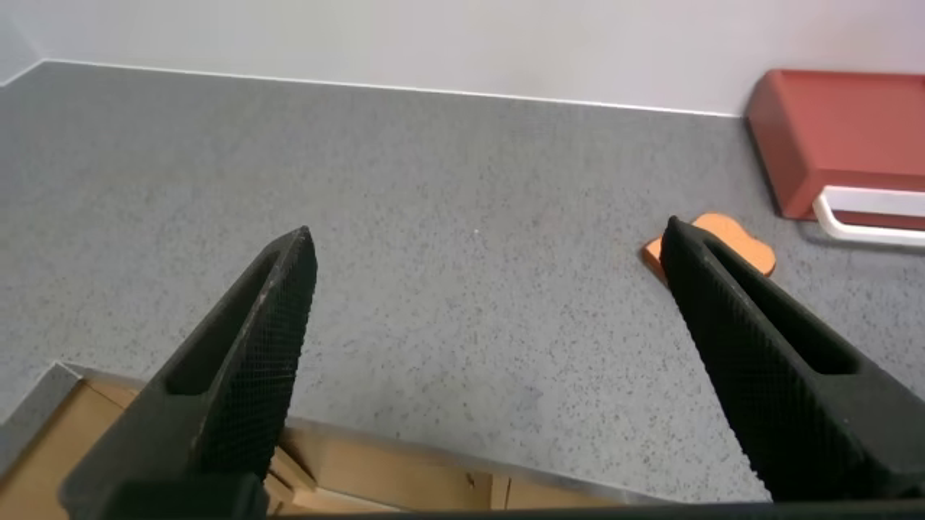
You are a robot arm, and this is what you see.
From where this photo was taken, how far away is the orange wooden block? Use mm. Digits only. 490
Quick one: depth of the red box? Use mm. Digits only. 539
